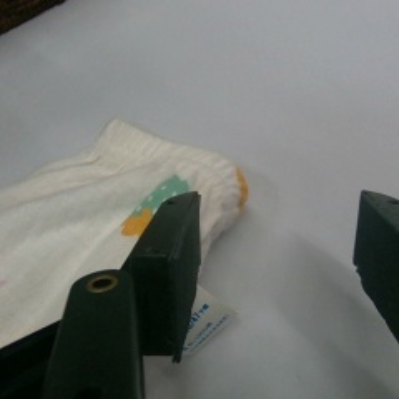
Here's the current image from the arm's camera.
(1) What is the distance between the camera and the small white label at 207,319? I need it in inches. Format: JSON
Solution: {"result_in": 4.7}
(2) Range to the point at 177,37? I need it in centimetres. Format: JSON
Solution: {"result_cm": 23.2}
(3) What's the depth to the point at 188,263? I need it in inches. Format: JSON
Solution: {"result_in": 3.4}
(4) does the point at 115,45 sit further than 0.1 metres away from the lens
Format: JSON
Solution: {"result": true}
